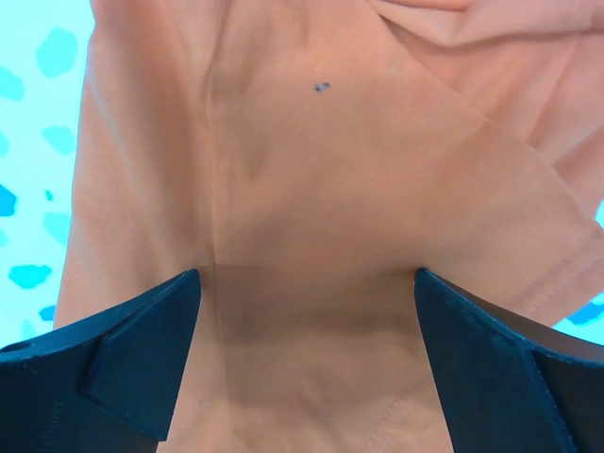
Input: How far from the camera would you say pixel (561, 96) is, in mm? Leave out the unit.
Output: 148
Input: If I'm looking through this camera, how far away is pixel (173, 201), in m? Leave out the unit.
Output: 0.16
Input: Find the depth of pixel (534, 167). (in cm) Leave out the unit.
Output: 15
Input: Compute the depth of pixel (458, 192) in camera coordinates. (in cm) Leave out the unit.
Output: 16
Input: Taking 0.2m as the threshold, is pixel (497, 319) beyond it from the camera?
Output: no
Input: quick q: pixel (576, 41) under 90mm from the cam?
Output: no
